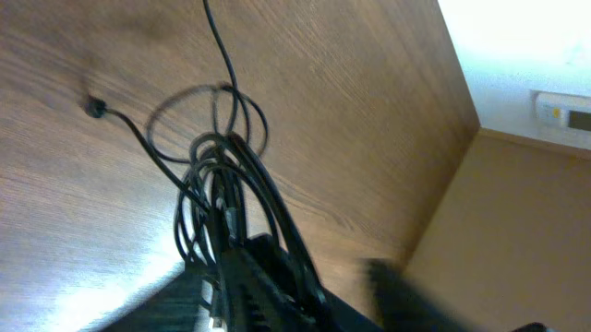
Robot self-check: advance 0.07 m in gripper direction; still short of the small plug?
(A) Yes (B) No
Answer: A
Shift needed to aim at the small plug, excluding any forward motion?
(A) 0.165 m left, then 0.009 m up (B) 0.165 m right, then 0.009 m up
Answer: A
